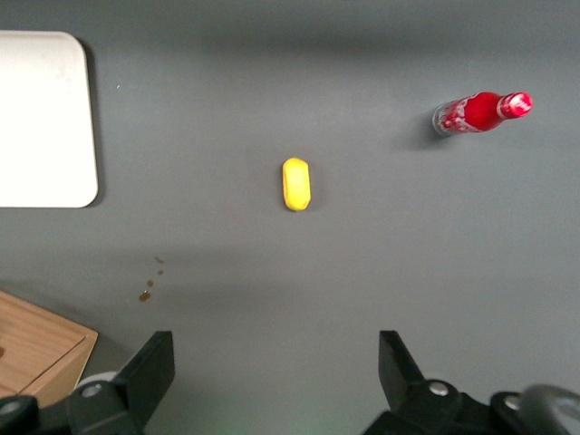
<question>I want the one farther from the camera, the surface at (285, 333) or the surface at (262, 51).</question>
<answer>the surface at (285, 333)</answer>
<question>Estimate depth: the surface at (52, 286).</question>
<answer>59.9 cm</answer>
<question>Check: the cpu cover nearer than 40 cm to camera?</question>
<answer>cpu cover not found</answer>
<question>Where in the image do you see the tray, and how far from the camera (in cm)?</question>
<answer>(41, 117), 54.7 cm</answer>
